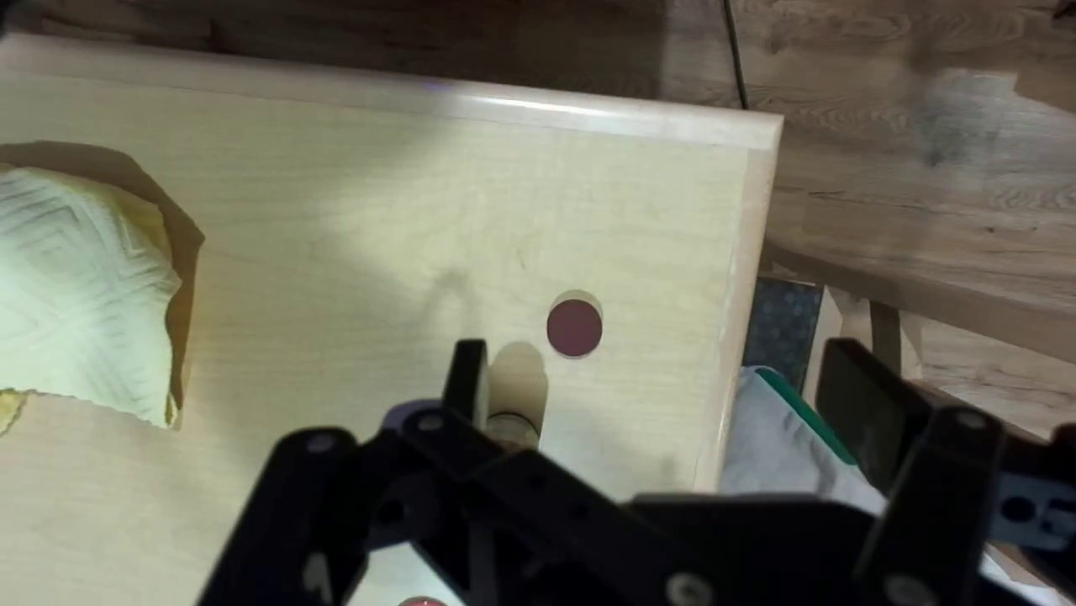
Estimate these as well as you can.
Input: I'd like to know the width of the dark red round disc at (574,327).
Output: 40 millimetres.
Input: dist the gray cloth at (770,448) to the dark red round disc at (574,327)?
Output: 286 millimetres.
